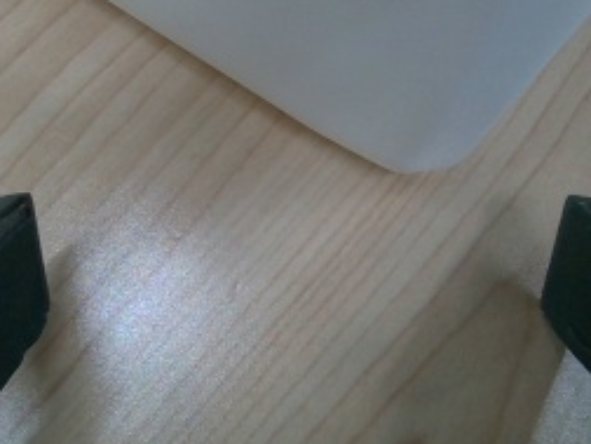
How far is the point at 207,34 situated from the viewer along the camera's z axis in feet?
0.361

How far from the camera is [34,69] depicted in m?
0.116

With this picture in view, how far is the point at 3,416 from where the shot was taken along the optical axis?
3.45 inches

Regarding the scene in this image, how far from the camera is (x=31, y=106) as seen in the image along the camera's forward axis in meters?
0.112

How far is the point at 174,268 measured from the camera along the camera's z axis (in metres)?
0.101

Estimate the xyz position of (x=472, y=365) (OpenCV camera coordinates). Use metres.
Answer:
(0.033, 0.027, 0.098)

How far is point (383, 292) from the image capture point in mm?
102

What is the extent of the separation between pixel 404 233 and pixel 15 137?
0.287 ft

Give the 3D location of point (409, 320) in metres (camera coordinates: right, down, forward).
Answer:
(0.022, 0.019, 0.101)

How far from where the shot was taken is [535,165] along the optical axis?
0.380ft

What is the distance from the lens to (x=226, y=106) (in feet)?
0.382

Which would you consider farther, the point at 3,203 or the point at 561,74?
the point at 561,74

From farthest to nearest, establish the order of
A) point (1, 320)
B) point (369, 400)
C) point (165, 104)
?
point (165, 104) > point (369, 400) > point (1, 320)

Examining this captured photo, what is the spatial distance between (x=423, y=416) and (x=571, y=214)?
43mm

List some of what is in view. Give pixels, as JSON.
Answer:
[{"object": "white bin", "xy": [352, 34]}]

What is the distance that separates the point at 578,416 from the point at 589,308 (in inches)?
1.07

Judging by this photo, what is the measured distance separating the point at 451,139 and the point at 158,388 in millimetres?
73

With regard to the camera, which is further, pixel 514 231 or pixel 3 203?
pixel 514 231
